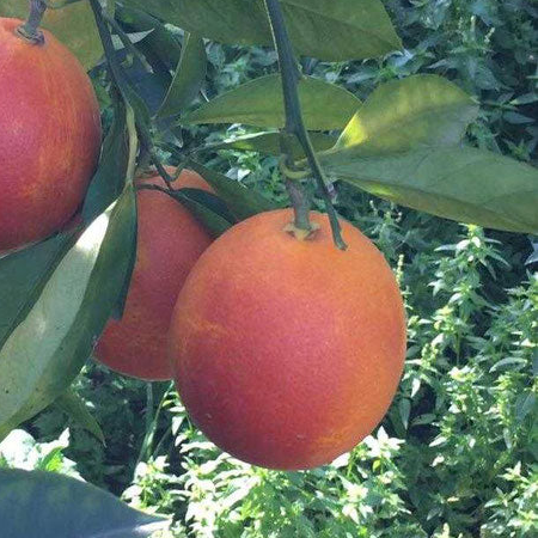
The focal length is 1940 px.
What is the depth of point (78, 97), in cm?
62.9
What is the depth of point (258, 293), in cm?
58.4
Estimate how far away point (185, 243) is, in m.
0.647
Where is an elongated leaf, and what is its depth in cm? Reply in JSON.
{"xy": [10, 511], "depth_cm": 49.3}
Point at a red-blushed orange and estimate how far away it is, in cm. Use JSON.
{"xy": [288, 341], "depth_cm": 58.1}
